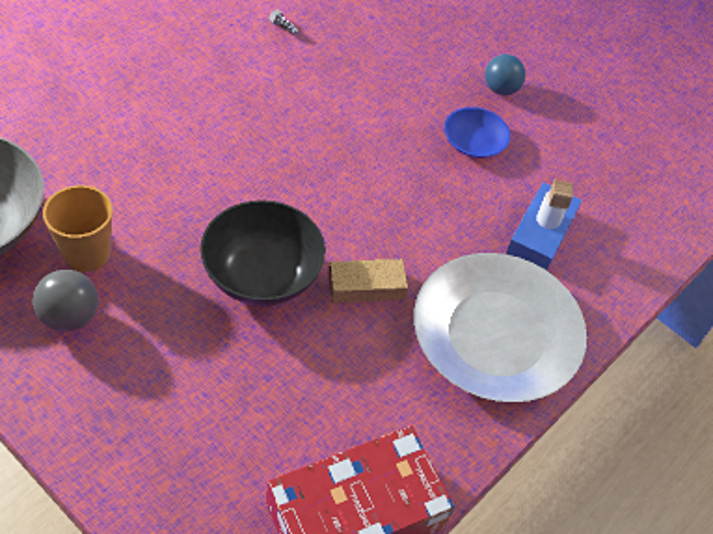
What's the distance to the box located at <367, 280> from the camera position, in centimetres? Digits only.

112.3

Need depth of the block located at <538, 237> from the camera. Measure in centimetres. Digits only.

117.9

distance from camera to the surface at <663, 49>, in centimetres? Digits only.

145.7

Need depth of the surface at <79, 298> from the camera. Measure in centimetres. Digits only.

103.4

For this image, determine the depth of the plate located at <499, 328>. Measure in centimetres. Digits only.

112.7

